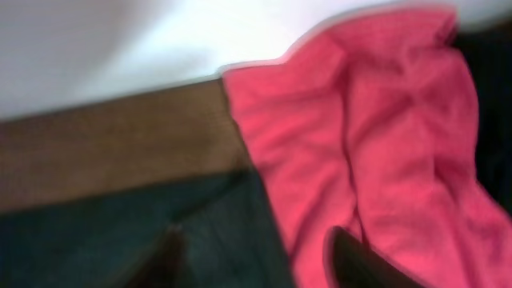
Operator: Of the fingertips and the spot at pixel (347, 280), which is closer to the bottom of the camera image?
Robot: the spot at pixel (347, 280)
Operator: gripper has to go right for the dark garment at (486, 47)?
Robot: yes
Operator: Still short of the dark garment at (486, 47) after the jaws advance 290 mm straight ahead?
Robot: no
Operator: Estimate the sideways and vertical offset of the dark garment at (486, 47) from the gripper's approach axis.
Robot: right 169 mm; up 57 mm
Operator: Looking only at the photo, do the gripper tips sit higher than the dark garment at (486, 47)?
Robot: no
